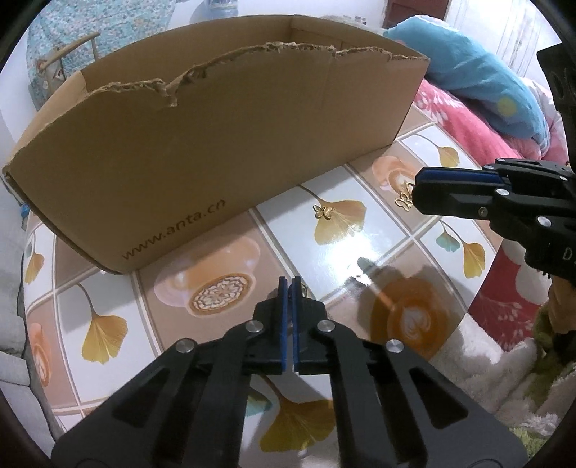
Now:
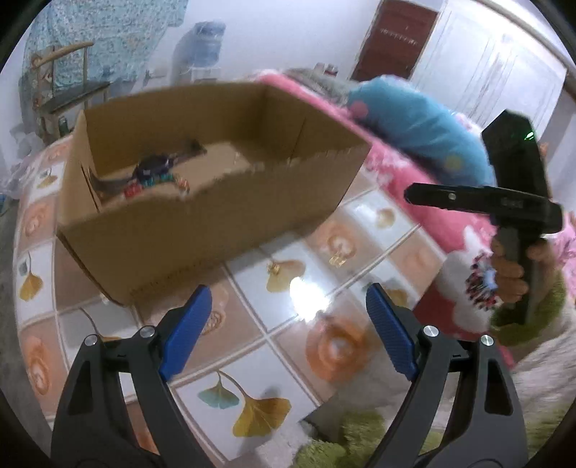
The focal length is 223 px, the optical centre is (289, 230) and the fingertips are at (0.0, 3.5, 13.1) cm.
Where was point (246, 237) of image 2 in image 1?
[282, 169]
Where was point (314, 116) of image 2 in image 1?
[352, 37]
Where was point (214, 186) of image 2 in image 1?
[216, 63]
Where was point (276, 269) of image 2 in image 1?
[327, 212]
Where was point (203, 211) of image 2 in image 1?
[207, 115]
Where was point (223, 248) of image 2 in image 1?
[249, 184]
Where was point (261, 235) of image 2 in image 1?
[303, 168]
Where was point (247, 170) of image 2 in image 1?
[271, 45]
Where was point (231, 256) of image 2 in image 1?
[264, 197]
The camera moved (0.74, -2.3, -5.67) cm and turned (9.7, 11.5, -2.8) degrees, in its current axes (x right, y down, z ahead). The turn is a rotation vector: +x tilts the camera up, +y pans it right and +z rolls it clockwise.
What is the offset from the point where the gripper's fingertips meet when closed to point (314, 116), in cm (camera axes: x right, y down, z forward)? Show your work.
In image 1: (352, 37)
Lens distortion: too large to triangulate
Depth by eye ≈ 28.5 cm
Right of the camera ≈ 3.5 cm
Down from the camera ≈ -16.2 cm
From the fingertips = (right, down, depth) − fingertips = (3.5, -16.2, 28.5) − (0.0, 3.5, 13.1) = (3.5, -19.7, 15.4) cm
Between the fingers? no
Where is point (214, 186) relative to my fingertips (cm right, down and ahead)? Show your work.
In image 1: (216, 63)
Lens distortion: too large to triangulate
Depth by eye ≈ 11.6 cm
Right of the camera ≈ -4.1 cm
Down from the camera ≈ -2.4 cm
From the fingertips = (right, down, depth) − fingertips = (-4.1, -2.4, 11.6) − (0.0, 3.5, 13.1) = (-4.1, -5.9, -1.5) cm
Between the fingers? no
